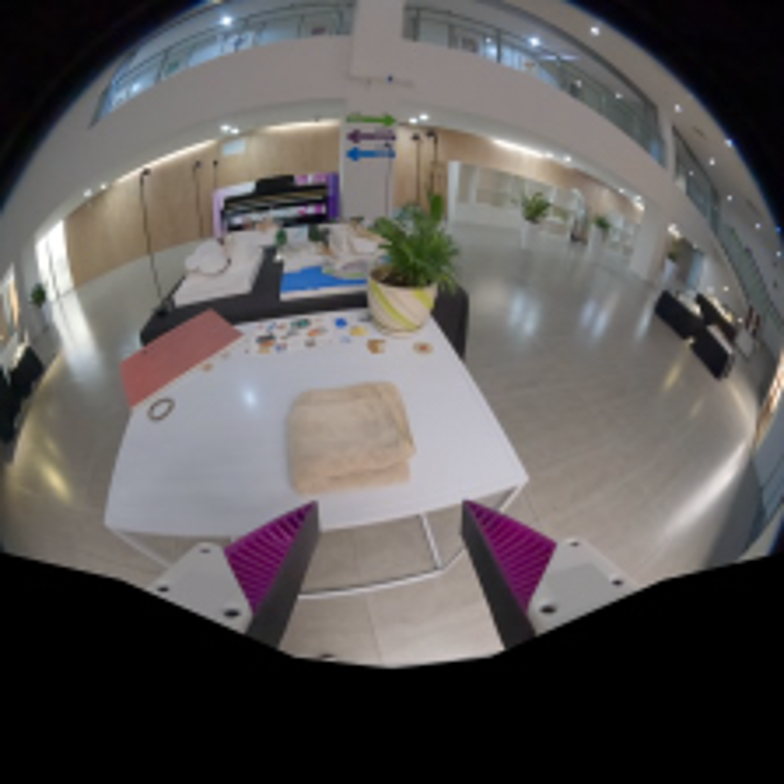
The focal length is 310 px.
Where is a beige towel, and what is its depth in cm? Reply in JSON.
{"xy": [351, 435], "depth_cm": 51.8}
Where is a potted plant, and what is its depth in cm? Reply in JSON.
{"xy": [400, 292], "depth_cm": 66.6}
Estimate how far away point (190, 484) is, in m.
0.43
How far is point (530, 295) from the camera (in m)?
3.04
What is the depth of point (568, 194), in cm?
493.4
